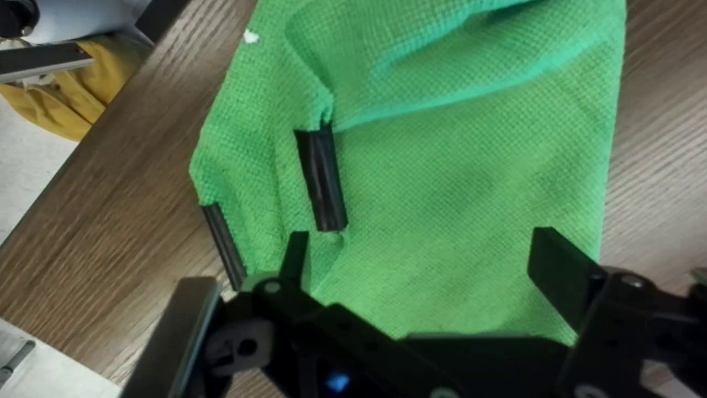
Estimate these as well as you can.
distance camera the spot at pixel (553, 195)
Answer:
Looking through the camera, the spot at pixel (553, 195) is about 16.8 cm away.
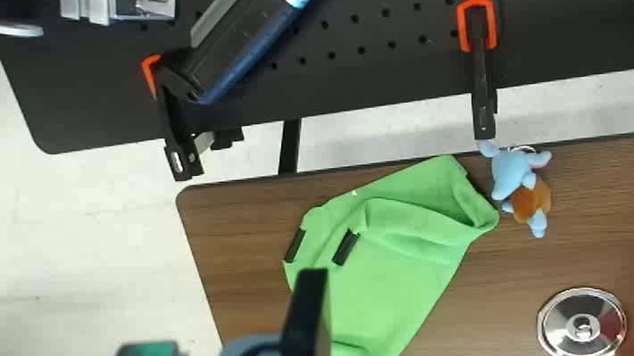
distance camera the spot at pixel (121, 247)
Answer:
Looking through the camera, the spot at pixel (121, 247) is about 177.0 cm away.
